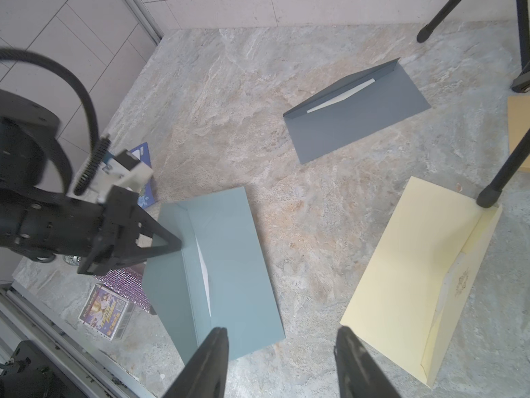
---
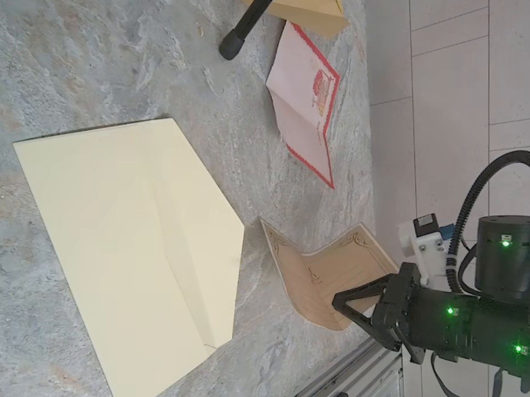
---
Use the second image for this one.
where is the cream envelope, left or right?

left

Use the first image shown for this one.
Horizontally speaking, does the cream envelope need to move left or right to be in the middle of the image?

left

